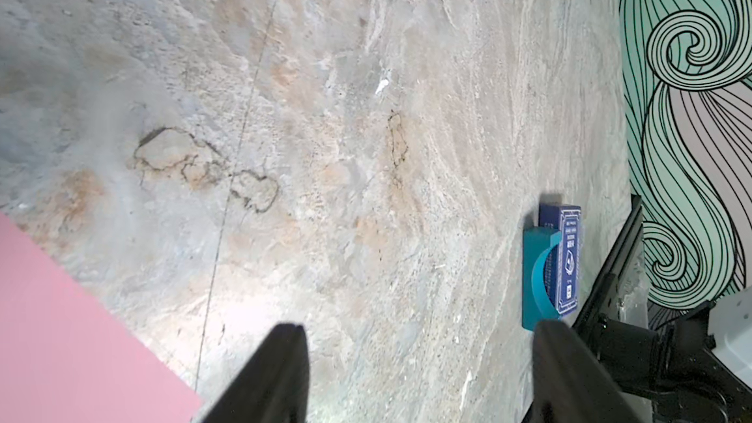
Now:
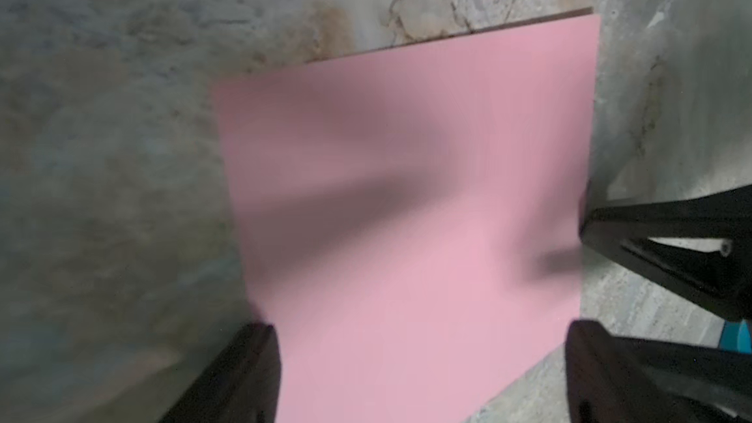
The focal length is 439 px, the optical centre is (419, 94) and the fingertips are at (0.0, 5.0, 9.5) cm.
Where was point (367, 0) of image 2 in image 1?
[111, 156]
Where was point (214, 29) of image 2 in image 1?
out of view
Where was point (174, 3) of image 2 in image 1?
out of view
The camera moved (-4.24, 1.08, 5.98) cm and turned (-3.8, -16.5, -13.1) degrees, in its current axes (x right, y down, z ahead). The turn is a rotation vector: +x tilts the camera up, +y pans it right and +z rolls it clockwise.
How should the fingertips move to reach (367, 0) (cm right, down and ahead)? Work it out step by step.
Same point in image 1: (111, 156)
Lens distortion: small
Without the rotation = (111, 156) rotated by (3.8, 16.5, 13.1) degrees = (269, 72)
Parallax in x = 269 − 367 = -98 px
Pixels from centre = 269 − 419 = -150 px
Depth = (focal length × move right − pixels from centre × move ahead) ÷ parallax = (439 × (-4.24) − (-150) × 5.98) ÷ (-98) = (-1861.36 − (-897)) ÷ (-98) = -964.36 ÷ (-98) = 9.8 cm
Right of the camera = (x − centre x) × depth ÷ focal length = (367 − 419) × 9.8 ÷ 439 = -1.2 cm
Down from the camera = (y − centre y) × depth ÷ focal length = (0 − 94) × 9.8 ÷ 439 = -2.1 cm
Offset = (right, down, depth) − fingertips = (-1.2, -2.1, 9.8) − (0.0, 5.0, 9.5) = (-1.2, -7.1, 0.3) cm
Between the fingers? no
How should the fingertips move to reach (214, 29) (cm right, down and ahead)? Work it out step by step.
Same point in image 1: out of view, so can't triangulate
Depth ≈ 8.4 cm
Right of the camera = (x − centre x) × depth ÷ focal length = (214 − 419) × 8.4 ÷ 439 = -3.9 cm
Down from the camera = (y − centre y) × depth ÷ focal length = (29 − 94) × 8.4 ÷ 439 = -1.2 cm
Offset = (right, down, depth) − fingertips = (-3.9, -1.2, 8.4) − (0.0, 5.0, 9.5) = (-3.9, -6.2, -1.1) cm
Between the fingers? no
